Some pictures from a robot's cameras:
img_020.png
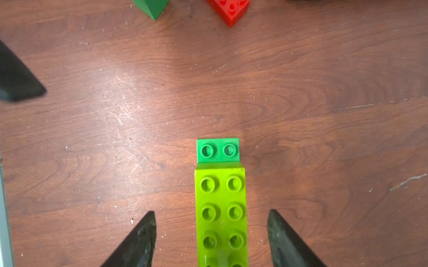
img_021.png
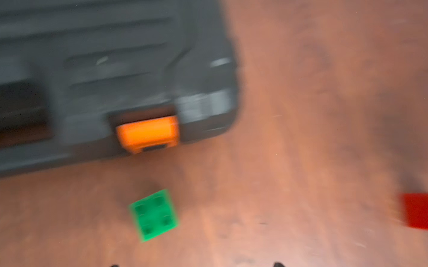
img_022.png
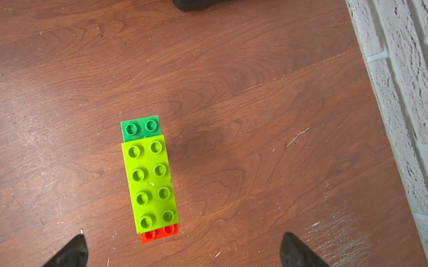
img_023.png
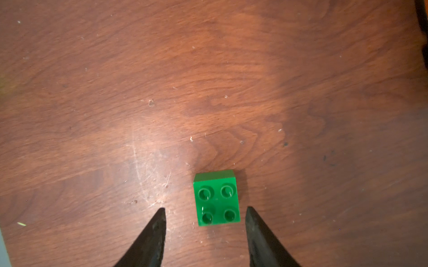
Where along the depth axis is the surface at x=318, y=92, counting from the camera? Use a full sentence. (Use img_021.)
The surface at x=318, y=92 appears at a camera distance of 23.7 centimetres.

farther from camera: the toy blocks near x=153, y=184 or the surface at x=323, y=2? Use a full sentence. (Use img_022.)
Comparing the surface at x=323, y=2 and the toy blocks near x=153, y=184, the more distant object is the surface at x=323, y=2.

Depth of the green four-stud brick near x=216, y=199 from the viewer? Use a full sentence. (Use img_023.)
From the lens, the green four-stud brick near x=216, y=199 is about 11.5 centimetres away.

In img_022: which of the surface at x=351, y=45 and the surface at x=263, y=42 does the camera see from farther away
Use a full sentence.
For the surface at x=351, y=45 versus the surface at x=263, y=42, the deeper object is the surface at x=351, y=45.

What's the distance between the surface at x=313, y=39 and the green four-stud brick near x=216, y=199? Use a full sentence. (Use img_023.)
The estimated distance from the green four-stud brick near x=216, y=199 to the surface at x=313, y=39 is 13.9 centimetres.

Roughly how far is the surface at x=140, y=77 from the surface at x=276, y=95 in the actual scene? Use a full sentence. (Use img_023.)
Between the surface at x=140, y=77 and the surface at x=276, y=95, the distance is 11.2 centimetres.

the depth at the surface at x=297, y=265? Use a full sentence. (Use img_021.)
The surface at x=297, y=265 appears at a camera distance of 18.7 centimetres.

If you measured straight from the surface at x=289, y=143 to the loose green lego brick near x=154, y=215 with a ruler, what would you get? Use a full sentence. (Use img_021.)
The Euclidean distance from the surface at x=289, y=143 to the loose green lego brick near x=154, y=215 measures 15.0 centimetres.

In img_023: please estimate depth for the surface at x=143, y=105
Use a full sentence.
The distance between the lens and the surface at x=143, y=105 is 12.3 centimetres.

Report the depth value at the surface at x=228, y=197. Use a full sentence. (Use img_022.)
Measured from the camera, the surface at x=228, y=197 is 33.2 centimetres away.

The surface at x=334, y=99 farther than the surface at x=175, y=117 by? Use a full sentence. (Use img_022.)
The camera's distance to the surface at x=334, y=99 is greater than its distance to the surface at x=175, y=117 by 10.0 centimetres.

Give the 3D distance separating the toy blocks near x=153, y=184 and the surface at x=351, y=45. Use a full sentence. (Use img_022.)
The 3D distance between the toy blocks near x=153, y=184 and the surface at x=351, y=45 comes to 44.3 centimetres.

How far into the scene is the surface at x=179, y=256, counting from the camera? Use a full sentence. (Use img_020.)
Seen from the camera, the surface at x=179, y=256 lies at a depth of 22.9 centimetres.

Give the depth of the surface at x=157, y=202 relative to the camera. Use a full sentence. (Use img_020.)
The camera sees the surface at x=157, y=202 at a depth of 22.4 centimetres.

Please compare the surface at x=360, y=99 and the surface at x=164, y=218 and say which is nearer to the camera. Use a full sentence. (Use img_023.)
Of the surface at x=360, y=99 and the surface at x=164, y=218, nearest the camera position is the surface at x=164, y=218.

